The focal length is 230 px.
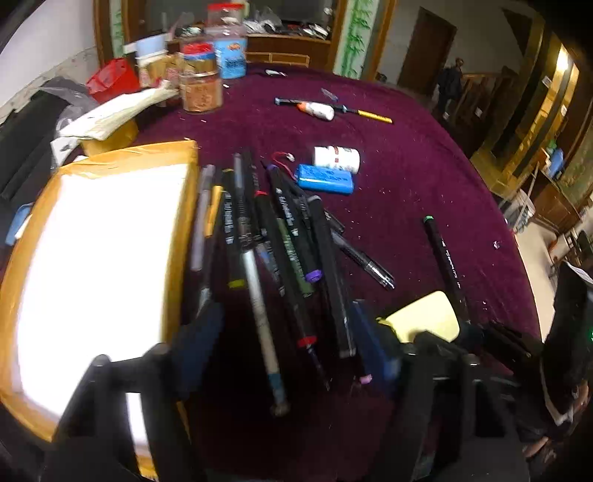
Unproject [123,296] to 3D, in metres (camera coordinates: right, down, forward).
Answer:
(-0.140, 0.046, 0.157)

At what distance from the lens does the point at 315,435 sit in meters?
0.123

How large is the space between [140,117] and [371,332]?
1.656 feet

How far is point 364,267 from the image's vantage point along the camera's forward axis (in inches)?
8.09

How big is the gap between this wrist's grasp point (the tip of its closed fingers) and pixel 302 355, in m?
0.058

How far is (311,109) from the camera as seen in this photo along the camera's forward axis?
1.196 ft

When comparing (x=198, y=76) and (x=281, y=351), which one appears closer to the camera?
(x=281, y=351)

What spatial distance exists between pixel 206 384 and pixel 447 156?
1.857 feet

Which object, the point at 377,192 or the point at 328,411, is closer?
the point at 328,411

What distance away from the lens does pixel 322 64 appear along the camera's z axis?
944mm

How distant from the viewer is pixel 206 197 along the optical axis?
0.229 m

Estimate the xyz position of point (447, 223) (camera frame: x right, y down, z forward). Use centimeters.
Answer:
(22.8, -2.9, 26.3)

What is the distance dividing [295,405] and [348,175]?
0.244 m

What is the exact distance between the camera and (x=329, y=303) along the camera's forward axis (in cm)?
16.5

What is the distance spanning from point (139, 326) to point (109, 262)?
76 mm

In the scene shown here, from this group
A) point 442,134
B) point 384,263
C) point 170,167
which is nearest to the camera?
point 384,263

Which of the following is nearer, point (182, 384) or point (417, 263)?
point (182, 384)

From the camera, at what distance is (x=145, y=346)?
0.457ft

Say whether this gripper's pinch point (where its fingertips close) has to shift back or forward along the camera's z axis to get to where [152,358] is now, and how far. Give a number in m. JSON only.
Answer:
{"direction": "back", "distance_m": 0.067}

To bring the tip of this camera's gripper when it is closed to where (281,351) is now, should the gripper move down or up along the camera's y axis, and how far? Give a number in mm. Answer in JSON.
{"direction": "down", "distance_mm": 46}

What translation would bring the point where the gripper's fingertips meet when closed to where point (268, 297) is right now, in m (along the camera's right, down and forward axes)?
(-0.014, 0.009, 0.050)

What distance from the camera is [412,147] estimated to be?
1.223 ft

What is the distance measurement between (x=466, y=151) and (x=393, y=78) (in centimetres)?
254.6

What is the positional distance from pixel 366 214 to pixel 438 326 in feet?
0.493

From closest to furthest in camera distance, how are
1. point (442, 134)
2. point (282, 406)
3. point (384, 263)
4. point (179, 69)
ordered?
point (282, 406) < point (384, 263) < point (179, 69) < point (442, 134)

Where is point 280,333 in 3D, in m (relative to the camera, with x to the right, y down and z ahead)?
(-0.004, 0.068, 0.166)

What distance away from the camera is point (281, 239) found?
0.196m
